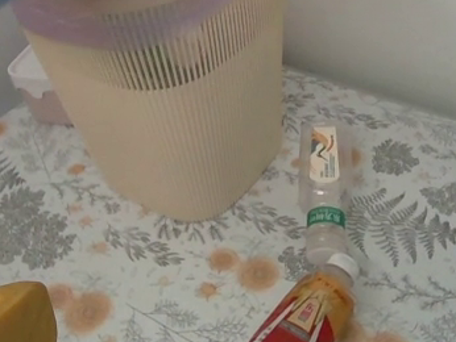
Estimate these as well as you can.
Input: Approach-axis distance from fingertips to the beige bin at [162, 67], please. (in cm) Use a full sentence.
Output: For the fingertips to be even with the beige bin at [162, 67], the arm must advance 34.5 cm.
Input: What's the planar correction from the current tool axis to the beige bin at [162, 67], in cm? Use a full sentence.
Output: The sideways and vertical offset from the gripper's axis to the beige bin at [162, 67] is 8.7 cm left and 8.4 cm down.
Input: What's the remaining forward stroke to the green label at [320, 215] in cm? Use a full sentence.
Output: The approach depth from the fingertips to the green label at [320, 215] is about 36.3 cm.
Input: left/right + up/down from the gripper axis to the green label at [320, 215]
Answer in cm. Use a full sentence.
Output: To center the green label at [320, 215] on the tool axis, the gripper moves 5.6 cm right and 25.1 cm down.
